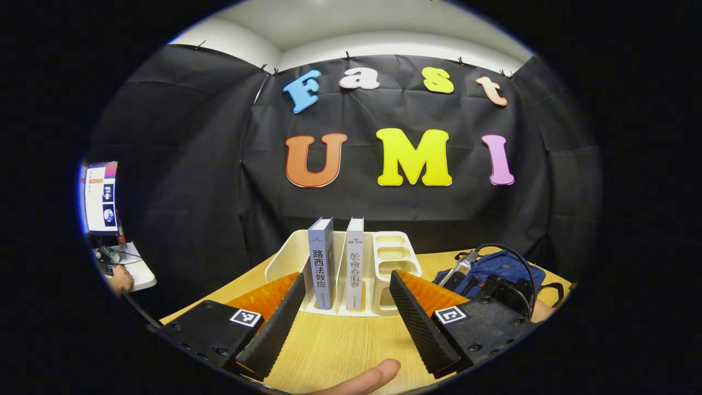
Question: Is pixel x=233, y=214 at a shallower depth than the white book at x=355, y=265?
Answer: no

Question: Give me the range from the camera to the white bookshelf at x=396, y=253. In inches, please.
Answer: approximately 17.0 inches

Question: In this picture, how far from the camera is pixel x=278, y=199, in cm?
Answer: approximately 80.0 centimeters

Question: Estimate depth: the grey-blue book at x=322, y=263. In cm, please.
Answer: approximately 33.5 centimeters

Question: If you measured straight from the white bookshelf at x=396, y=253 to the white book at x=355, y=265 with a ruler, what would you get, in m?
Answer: approximately 0.147 meters

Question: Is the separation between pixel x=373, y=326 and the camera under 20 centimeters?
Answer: no

